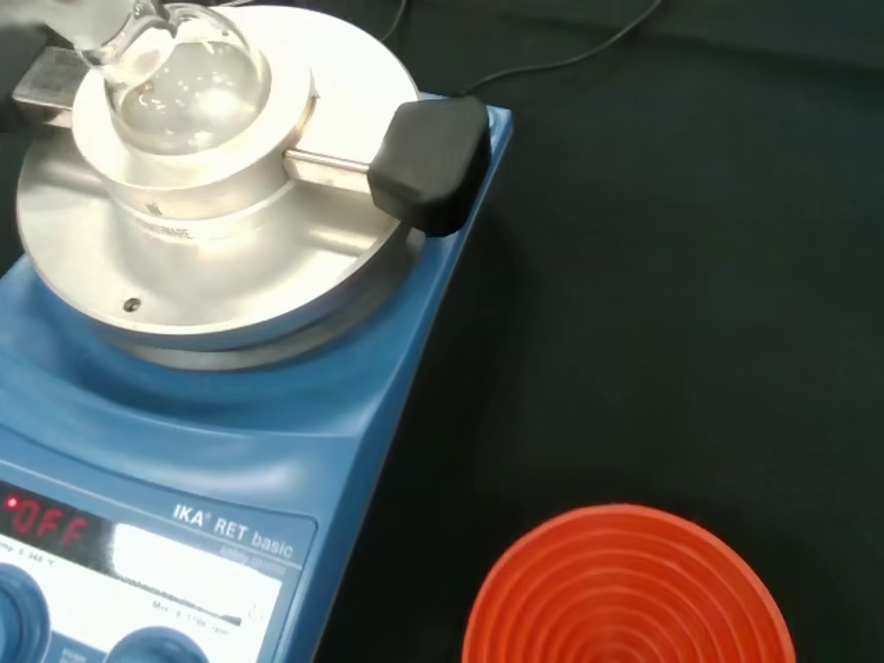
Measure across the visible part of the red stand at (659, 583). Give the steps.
Physical size: about 8.5 cm
Edges: (484, 583), (763, 583)
Apparent size = 763 - 484 = 279 px
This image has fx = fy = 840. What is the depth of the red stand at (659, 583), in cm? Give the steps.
Distance from the camera = focal length * physical size / apparent size = 840 * 8.5 / 279 = 25.6 cm
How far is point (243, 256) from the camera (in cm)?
28.0
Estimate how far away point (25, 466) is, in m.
0.297
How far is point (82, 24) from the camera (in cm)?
24.6
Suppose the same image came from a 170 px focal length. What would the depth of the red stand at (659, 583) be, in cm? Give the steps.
Distance from the camera = focal length * physical size / apparent size = 170 * 8.5 / 279 = 5.2 cm
